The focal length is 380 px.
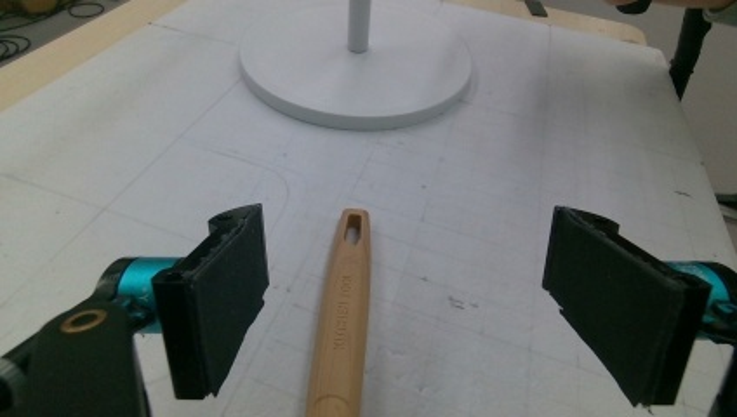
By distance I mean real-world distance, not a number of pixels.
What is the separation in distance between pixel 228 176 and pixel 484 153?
18.2cm

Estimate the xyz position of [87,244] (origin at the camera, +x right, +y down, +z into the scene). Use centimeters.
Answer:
(-15.6, 2.0, 20.8)

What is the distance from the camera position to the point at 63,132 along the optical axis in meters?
0.263

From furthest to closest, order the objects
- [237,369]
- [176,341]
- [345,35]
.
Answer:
[345,35], [237,369], [176,341]

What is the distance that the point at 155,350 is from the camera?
17.6 centimetres

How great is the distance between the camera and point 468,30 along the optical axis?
0.408m

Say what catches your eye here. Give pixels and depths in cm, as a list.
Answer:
- handle [341,320]: 17.2 cm

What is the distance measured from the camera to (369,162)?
10.44 inches

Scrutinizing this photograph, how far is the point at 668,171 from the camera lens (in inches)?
11.16

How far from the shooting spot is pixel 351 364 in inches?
6.33

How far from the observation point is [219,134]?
0.273 m

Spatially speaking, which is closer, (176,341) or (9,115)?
(176,341)

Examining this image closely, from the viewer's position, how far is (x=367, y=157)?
268mm

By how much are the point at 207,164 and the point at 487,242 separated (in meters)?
0.189

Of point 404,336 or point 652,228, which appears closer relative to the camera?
point 404,336

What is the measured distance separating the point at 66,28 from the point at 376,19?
5.866 feet

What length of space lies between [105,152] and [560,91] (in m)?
0.372

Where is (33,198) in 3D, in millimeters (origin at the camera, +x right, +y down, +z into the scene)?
(-202, -6, 225)
